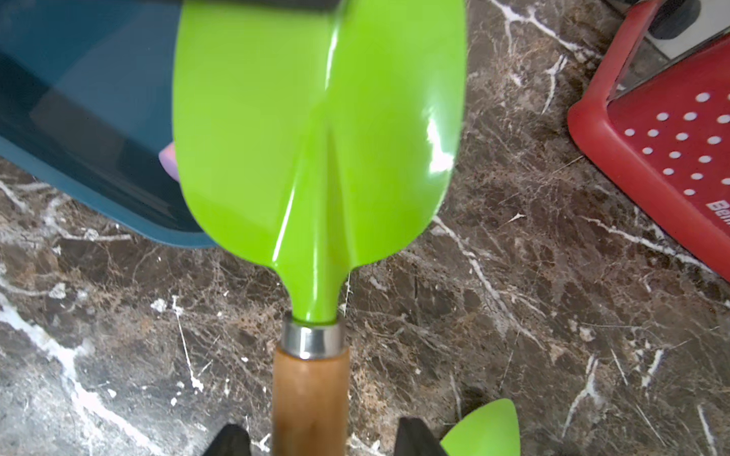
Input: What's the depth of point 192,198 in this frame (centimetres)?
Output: about 7.9cm
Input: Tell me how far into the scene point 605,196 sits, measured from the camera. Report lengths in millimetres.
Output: about 357mm
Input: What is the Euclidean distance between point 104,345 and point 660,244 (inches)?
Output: about 19.0in
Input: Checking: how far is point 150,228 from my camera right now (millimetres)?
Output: about 160mm
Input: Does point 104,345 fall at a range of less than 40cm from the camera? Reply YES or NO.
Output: YES
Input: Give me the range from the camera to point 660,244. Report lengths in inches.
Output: about 14.4in
